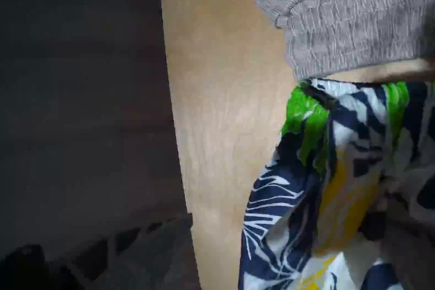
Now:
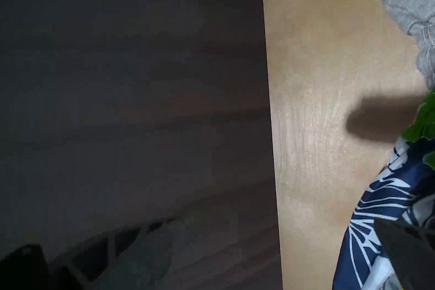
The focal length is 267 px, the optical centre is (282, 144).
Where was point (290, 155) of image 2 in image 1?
[194, 159]
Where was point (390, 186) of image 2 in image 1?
[273, 184]
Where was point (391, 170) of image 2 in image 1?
[267, 168]
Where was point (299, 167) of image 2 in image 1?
[202, 171]
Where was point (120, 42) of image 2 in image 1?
[48, 50]
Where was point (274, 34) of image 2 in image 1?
[172, 35]
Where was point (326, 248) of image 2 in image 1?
[234, 254]
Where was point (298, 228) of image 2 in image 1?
[208, 235]
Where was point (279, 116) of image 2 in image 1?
[181, 118]
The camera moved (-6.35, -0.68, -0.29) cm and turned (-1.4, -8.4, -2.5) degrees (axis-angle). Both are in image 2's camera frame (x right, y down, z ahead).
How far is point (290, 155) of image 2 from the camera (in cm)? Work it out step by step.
In image 1: (194, 159)
Lens distortion: small
With the camera's turn undone = (194, 159) rotated by (1.4, 8.4, 2.5) degrees = (235, 149)
Parallax in x = 235 − 290 = -55 px
Pixels from centre = 235 − 282 = -47 px
Depth = (focal length × move right − pixels from centre × move ahead) ÷ parallax = (267 × (-6.35) − (-47) × (-0.29)) ÷ (-55) = (-1695.45 − 13.63) ÷ (-55) = -1709.08 ÷ (-55) = 31.1 cm
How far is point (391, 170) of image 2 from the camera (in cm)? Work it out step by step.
In image 1: (267, 168)
Lens distortion: small
With the camera's turn undone = (267, 168) rotated by (1.4, 8.4, 2.5) degrees = (305, 162)
Parallax in x = 305 − 391 = -86 px
Pixels from centre = 305 − 282 = 23 px
Depth = (focal length × move right − pixels from centre × move ahead) ÷ parallax = (267 × (-6.35) − 23 × (-0.29)) ÷ (-86) = (-1695.45 − (-6.67)) ÷ (-86) = -1688.78 ÷ (-86) = 19.6 cm
